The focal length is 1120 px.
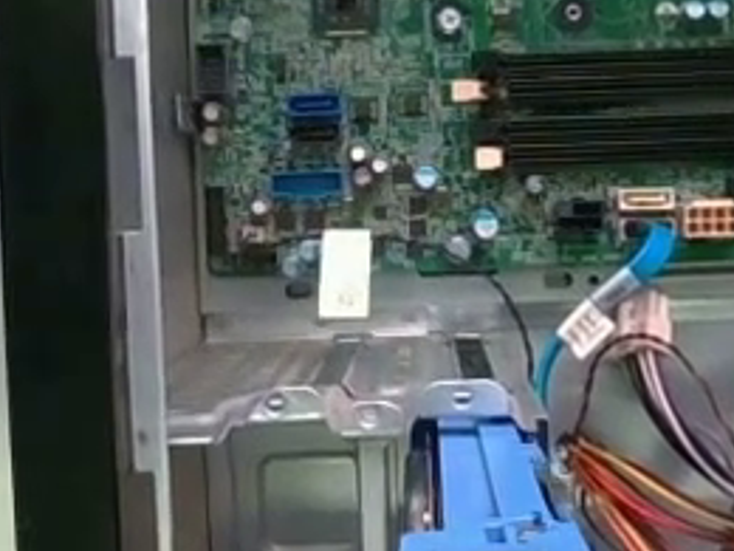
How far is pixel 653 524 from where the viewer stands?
0.305 m

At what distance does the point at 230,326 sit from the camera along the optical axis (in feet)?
1.187

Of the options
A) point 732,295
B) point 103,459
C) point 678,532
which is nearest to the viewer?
point 103,459

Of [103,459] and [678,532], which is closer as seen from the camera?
[103,459]

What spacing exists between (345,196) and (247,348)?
0.056 metres

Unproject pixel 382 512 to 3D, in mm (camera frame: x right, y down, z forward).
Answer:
(3, 46, 221)

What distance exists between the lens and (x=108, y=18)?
0.202m

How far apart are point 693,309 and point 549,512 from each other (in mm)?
211

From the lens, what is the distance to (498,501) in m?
0.169

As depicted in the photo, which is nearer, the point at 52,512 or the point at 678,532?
the point at 52,512

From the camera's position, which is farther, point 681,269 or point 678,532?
point 681,269

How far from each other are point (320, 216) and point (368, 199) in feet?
0.052

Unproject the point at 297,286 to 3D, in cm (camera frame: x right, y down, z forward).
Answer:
(-2.2, 0.3, 35.8)

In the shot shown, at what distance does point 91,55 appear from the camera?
19.8 cm

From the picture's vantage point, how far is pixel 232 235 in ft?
1.161

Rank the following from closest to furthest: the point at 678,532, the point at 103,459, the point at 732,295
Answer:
the point at 103,459
the point at 678,532
the point at 732,295

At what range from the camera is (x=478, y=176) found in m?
0.348

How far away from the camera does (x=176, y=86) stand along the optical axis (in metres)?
0.335

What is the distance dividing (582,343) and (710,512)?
0.056 m

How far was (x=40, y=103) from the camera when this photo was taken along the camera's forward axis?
0.653ft

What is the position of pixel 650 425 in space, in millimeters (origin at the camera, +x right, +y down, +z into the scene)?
(91, 48, 358)
